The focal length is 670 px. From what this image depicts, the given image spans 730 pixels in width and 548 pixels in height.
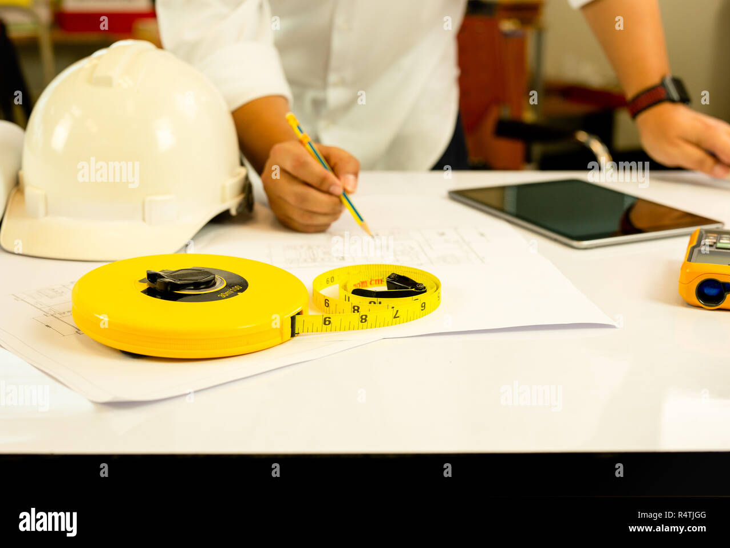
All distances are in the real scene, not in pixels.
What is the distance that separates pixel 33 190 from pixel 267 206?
33 cm

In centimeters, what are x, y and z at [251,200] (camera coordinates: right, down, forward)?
(-15, -10, 90)

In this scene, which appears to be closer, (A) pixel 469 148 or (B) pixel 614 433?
(B) pixel 614 433

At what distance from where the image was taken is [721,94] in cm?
386

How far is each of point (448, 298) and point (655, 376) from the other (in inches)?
7.8

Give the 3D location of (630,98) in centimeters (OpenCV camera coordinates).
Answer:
(49, -32, 123)

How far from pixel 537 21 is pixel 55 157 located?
4.07 meters

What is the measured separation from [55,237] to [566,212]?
65cm

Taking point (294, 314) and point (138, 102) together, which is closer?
point (294, 314)

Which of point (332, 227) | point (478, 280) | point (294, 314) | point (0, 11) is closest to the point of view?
point (294, 314)

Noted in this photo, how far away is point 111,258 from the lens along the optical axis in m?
0.72

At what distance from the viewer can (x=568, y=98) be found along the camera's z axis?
416cm

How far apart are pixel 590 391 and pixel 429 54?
3.24 feet

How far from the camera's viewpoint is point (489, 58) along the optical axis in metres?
2.27

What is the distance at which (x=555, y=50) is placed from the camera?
15.3 ft

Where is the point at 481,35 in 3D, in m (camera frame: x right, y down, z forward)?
(0.39, -0.80, 2.25)

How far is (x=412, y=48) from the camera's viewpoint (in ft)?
4.26

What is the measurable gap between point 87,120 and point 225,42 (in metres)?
0.37

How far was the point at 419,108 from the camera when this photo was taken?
1357 millimetres

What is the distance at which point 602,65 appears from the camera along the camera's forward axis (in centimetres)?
435

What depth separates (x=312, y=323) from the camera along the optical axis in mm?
555

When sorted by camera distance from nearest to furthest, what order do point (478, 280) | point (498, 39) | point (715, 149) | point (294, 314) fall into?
1. point (294, 314)
2. point (478, 280)
3. point (715, 149)
4. point (498, 39)

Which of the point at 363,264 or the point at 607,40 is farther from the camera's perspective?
the point at 607,40
